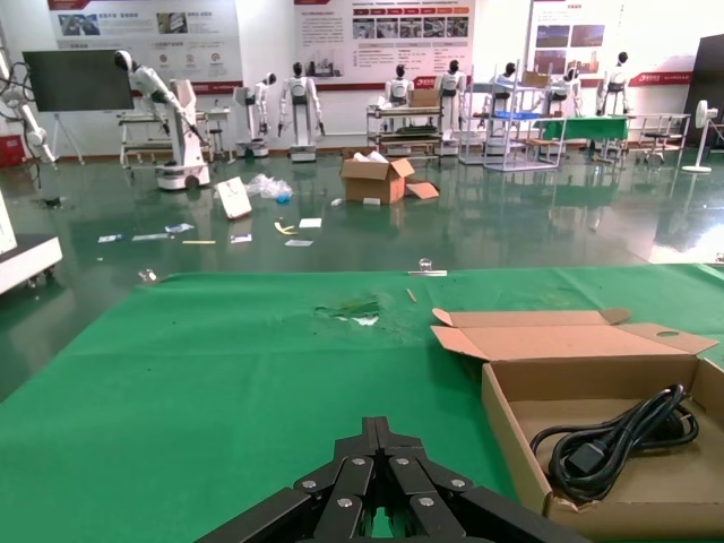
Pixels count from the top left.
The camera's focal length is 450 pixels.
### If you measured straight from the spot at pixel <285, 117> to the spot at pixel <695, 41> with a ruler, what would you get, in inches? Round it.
About 197 inches

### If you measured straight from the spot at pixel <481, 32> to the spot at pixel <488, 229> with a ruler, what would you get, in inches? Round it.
About 128 inches

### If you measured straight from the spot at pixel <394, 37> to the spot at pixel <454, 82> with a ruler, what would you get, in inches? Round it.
About 39 inches

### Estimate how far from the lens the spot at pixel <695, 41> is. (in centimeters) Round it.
About 524 centimeters

